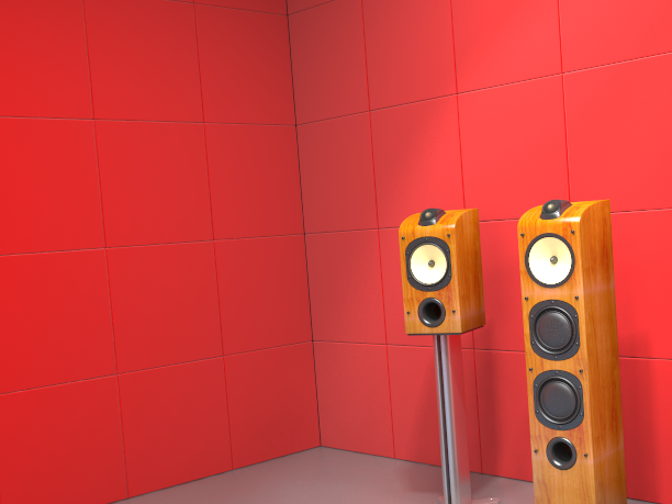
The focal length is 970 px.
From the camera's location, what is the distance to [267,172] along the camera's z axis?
14.5ft

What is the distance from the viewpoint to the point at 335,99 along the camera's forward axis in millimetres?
4320

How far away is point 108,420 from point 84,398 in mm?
137

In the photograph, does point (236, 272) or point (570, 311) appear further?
point (236, 272)

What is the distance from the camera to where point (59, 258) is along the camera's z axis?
12.4 ft

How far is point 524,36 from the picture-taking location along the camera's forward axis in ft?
11.5

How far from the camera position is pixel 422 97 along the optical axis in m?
3.92

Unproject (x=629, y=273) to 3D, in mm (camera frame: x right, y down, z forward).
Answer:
(998, 74, 3244)

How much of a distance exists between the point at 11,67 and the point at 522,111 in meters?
1.87

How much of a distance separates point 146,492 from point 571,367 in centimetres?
197

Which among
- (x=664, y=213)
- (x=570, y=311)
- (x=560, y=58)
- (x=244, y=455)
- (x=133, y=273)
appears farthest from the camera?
(x=244, y=455)

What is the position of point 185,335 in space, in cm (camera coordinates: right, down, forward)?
(-63, 35, 411)

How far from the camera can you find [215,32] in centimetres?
427

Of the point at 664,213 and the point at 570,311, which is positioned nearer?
the point at 570,311

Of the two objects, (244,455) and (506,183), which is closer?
(506,183)

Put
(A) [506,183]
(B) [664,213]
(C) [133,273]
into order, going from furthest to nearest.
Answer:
(C) [133,273] → (A) [506,183] → (B) [664,213]

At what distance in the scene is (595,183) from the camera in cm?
333

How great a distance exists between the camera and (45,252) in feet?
12.3

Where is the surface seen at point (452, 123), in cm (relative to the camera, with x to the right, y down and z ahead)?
(46, -50, 381)

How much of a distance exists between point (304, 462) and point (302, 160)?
4.49 feet

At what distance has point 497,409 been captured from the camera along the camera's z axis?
3.73 metres

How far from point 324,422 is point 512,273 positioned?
136 centimetres

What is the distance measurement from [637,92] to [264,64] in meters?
1.84
